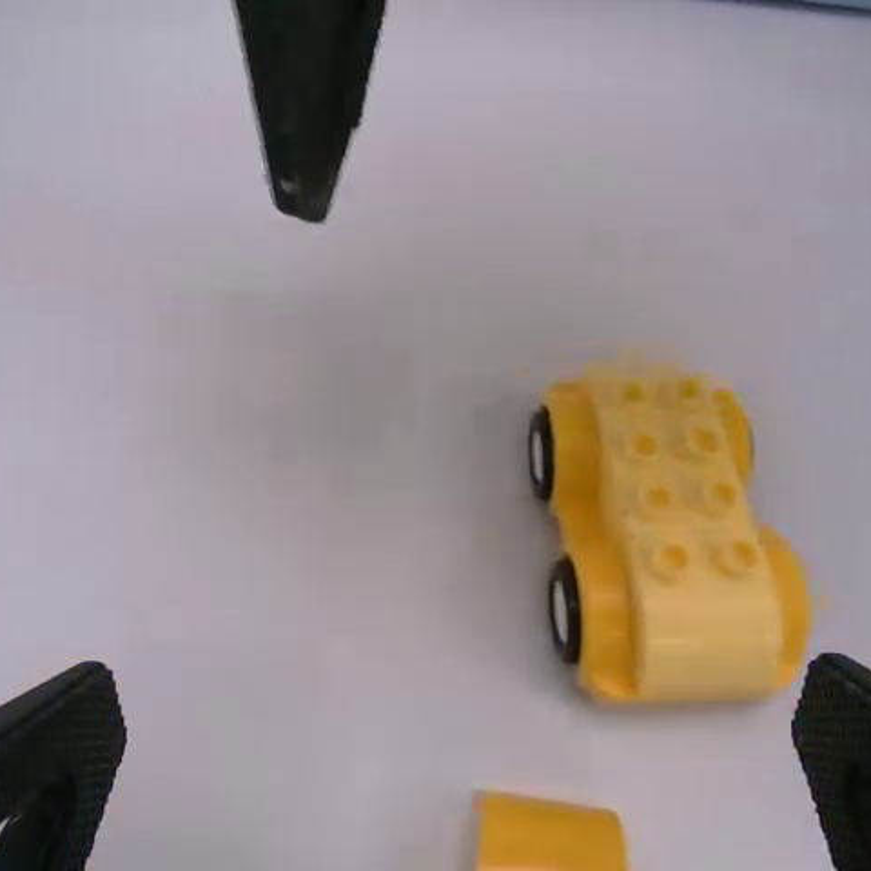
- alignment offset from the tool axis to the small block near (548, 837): 1.9cm to the right, 6.8cm down
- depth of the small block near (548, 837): 14.9cm
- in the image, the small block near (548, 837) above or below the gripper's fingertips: below
